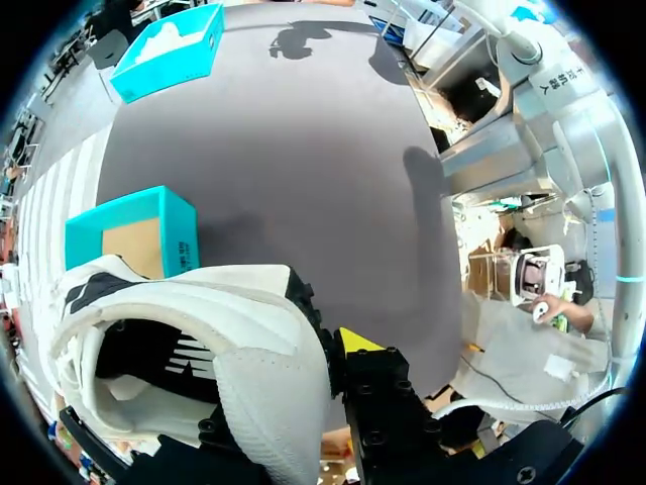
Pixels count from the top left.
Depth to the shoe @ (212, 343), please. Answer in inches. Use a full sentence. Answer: In this image, the depth of the shoe @ (212, 343) is roughly 2.3 in.
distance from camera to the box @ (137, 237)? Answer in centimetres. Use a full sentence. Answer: In this image, the depth of the box @ (137, 237) is roughly 33.9 cm.
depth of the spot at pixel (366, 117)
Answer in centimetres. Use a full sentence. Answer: In camera coordinates, the spot at pixel (366, 117) has a depth of 47.8 cm.
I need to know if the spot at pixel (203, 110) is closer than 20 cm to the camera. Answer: no
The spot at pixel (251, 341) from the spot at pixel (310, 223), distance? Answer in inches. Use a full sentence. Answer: The estimated distance from the spot at pixel (310, 223) to the spot at pixel (251, 341) is 14.8 in.
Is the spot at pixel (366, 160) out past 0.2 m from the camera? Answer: yes
